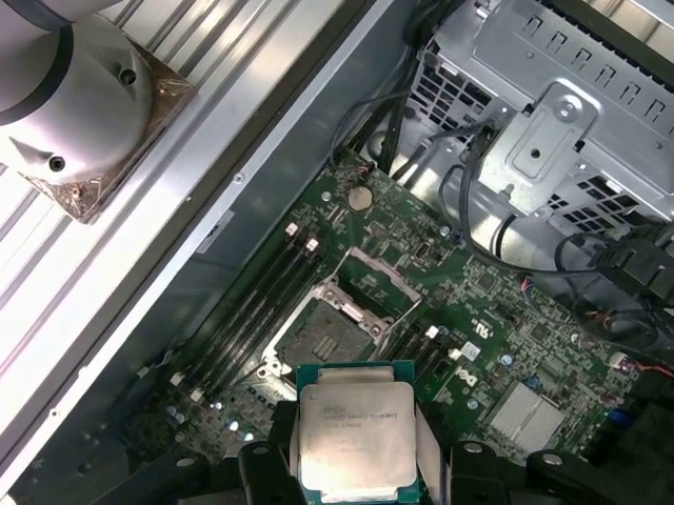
Q1. Compared with pixel (24, 358), is pixel (518, 43) farther from the camera?
A1. No.

Q2. how far away is pixel (200, 184) from pixel (24, 358)
I need it in centimetres. Just the number.
A2. 29.4

Q3. am i right that pixel (145, 214) is further from camera than pixel (200, 184)
A3. Yes.

Q4. What is the distance between pixel (65, 386) and pixel (189, 109), measured point to point in centimetres? Just the number.
A4. 26.8

Q5. pixel (65, 386) or pixel (189, 109) nearer to camera
A5. pixel (65, 386)

Q6. how far away is pixel (145, 214) from pixel (518, 43)
I need it in centimetres. Just the number.
A6. 32.1

Q7. Guess how far pixel (488, 432) is from the lens. I need it in centimetres. Just the number.
A7. 32.9

